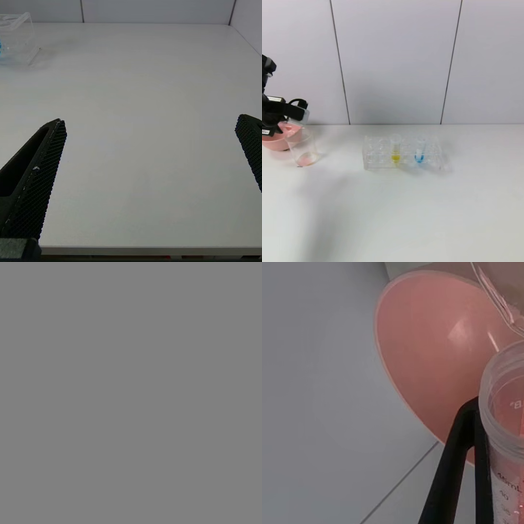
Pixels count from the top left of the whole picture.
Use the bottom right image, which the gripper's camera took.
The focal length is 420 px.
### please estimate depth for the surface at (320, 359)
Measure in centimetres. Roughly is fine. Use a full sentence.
Relative to the camera, the surface at (320, 359) sits at a depth of 33 cm.

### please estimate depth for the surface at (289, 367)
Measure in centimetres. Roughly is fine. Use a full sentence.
Relative to the camera, the surface at (289, 367) sits at a depth of 32 cm.

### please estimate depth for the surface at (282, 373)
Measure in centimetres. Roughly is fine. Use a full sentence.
Relative to the camera, the surface at (282, 373) sits at a depth of 32 cm.

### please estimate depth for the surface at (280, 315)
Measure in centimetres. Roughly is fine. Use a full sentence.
Relative to the camera, the surface at (280, 315) sits at a depth of 30 cm.

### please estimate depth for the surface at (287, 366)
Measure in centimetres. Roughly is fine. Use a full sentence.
Relative to the camera, the surface at (287, 366) sits at a depth of 32 cm.

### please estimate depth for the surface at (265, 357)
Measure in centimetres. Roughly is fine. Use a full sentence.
Relative to the camera, the surface at (265, 357) sits at a depth of 30 cm.

